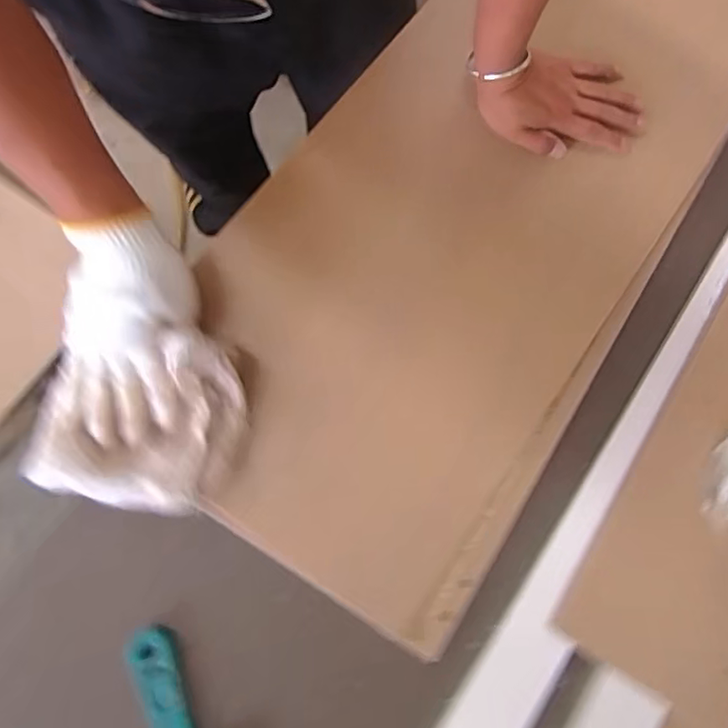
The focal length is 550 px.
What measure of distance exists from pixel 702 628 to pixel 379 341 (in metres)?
0.38

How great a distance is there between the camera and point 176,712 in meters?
0.52

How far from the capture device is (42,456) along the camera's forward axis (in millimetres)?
507

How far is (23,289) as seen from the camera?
3.348 ft

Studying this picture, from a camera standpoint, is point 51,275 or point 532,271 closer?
point 532,271

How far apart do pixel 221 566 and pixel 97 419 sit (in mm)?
167

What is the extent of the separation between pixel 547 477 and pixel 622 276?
0.710 ft

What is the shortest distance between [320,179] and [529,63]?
0.777ft

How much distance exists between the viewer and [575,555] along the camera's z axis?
1.649 feet

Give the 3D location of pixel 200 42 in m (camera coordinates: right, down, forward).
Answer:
(-0.174, -0.351, 0.593)

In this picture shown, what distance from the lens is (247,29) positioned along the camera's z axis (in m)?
0.57

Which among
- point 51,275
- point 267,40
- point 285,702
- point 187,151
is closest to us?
point 285,702

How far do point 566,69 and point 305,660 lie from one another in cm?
61.3

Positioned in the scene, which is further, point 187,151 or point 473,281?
point 187,151

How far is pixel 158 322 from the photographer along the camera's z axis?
472 mm

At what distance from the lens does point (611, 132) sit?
502mm

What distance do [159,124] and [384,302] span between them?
0.43 m

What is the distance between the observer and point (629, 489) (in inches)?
19.66

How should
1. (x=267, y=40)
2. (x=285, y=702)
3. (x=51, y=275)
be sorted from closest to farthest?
1. (x=285, y=702)
2. (x=267, y=40)
3. (x=51, y=275)

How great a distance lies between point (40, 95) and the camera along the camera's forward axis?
0.39m

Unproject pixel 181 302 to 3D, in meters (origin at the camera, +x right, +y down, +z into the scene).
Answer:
(-0.145, -0.054, 0.472)

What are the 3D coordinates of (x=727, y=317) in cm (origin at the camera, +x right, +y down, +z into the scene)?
(36.5, -4.6, 49.8)

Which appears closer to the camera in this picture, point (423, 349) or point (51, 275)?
point (423, 349)
